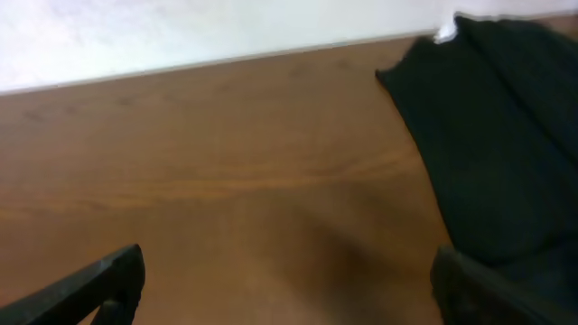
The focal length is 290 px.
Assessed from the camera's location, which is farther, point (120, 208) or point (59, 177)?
point (59, 177)

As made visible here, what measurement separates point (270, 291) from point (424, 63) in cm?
40.2

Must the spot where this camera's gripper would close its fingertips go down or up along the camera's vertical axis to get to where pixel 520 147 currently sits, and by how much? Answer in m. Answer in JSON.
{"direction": "up", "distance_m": 0.050}

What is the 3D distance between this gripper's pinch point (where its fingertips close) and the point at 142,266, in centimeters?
4.7

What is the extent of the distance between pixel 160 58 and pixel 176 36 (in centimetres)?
6.3

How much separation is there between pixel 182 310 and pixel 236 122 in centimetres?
28.0

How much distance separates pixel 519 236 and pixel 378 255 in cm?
13.5

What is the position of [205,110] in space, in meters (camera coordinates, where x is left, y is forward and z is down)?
(0.140, 0.507, -0.087)

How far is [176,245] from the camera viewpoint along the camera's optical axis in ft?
1.11

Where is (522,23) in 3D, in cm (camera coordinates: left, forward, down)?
(-35.4, 43.6, -20.6)

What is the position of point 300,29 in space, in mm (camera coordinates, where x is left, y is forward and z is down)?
(-27, 566, -255)

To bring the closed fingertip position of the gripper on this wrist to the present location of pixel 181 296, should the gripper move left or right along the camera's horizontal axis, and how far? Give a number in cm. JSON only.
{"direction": "left", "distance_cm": 10.8}

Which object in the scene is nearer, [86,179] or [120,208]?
[120,208]

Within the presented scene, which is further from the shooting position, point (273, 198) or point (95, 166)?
point (95, 166)

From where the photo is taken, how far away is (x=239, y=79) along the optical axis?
55.6 cm

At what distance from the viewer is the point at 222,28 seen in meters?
0.56

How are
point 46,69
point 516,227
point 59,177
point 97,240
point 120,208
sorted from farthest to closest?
point 46,69 > point 59,177 > point 120,208 > point 97,240 > point 516,227

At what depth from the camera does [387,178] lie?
1.192 feet

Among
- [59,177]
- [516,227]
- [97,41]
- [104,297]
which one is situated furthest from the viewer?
[97,41]

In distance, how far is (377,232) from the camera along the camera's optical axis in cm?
31.8

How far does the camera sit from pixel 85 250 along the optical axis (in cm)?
35.0

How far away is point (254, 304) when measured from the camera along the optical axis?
28.5 cm

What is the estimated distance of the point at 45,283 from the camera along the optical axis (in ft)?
1.08

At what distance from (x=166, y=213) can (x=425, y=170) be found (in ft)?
1.08

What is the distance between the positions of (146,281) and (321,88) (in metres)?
0.38

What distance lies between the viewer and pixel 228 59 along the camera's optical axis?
0.61 metres

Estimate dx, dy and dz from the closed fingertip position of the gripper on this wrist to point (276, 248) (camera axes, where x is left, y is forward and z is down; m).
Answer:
(0.010, 0.226, 0.061)
